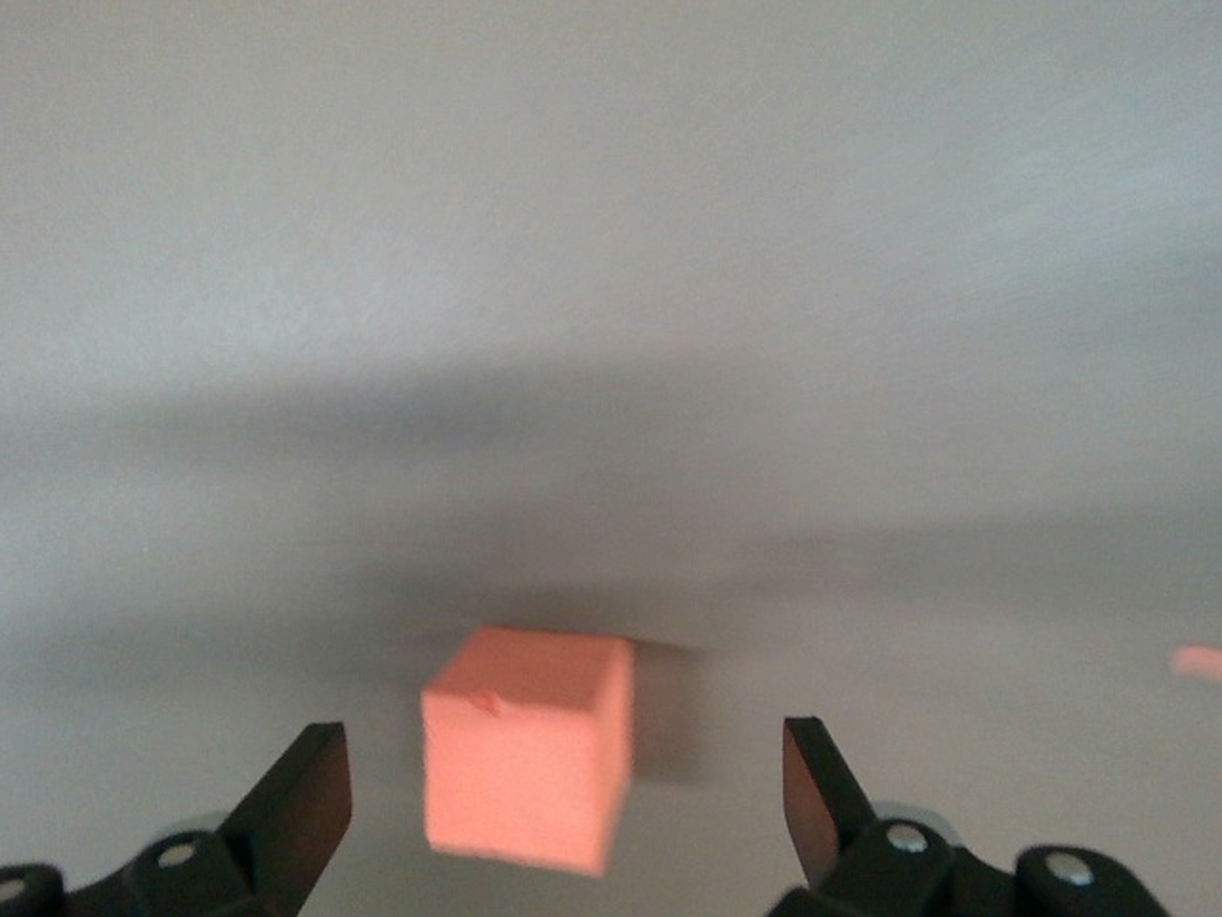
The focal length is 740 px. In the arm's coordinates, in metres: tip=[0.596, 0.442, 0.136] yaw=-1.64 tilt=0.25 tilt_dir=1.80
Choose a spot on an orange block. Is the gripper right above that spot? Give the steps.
Orange block: pixel (527, 711)
Spot straight below the gripper: (665, 547)
Offset right in the picture ≈ -0.035 m
Offset up in the picture ≈ -0.039 m
Picture right, in the arm's axes = (cos(yaw), sin(yaw)) = (cos(-1.64), sin(-1.64)) = (-0.069, -0.998)
Picture up, in the arm's axes = (-sin(yaw), cos(yaw)) = (0.998, -0.069)
Move = offset right × picture right + offset up × picture up = -0.035 × (-0.069, -0.998) + (-0.039) × (0.998, -0.069) = (-0.037, 0.038) m
Goal = tip + move = (0.596, 0.442) + (-0.037, 0.038) = (0.559, 0.480) m
Distance to move = √((-0.037)² + 0.038²) = 0.053 m
Lined up (within 0.02 m)? 0.053 ≥ 0.02, so no
